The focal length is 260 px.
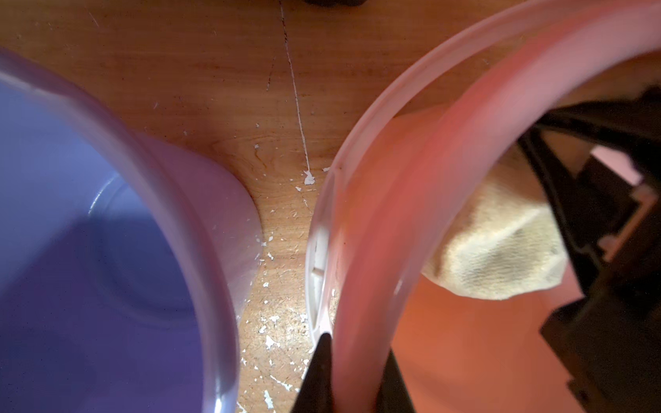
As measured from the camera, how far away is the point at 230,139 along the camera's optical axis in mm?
257

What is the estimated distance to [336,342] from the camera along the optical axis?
0.236 ft

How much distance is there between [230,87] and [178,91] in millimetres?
46

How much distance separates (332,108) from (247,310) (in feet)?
0.68

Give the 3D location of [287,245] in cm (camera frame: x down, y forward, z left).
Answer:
(3.6, 27.2, 4.2)

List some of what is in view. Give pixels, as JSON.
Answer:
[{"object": "cloth", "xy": [498, 254]}]

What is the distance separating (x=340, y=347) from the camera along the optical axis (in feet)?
0.23

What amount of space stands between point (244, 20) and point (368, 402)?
286 millimetres

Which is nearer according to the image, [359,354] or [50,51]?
[359,354]

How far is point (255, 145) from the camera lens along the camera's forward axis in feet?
0.85

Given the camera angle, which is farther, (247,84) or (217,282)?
(247,84)

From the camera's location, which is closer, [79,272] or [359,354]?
[359,354]

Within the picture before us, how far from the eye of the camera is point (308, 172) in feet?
0.87

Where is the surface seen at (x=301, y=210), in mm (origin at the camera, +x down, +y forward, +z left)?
(3, 268, 27)

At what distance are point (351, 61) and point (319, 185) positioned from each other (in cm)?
11.8

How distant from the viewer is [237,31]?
24.6cm

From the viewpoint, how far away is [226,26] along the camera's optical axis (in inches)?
9.65

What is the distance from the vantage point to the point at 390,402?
0.205 feet
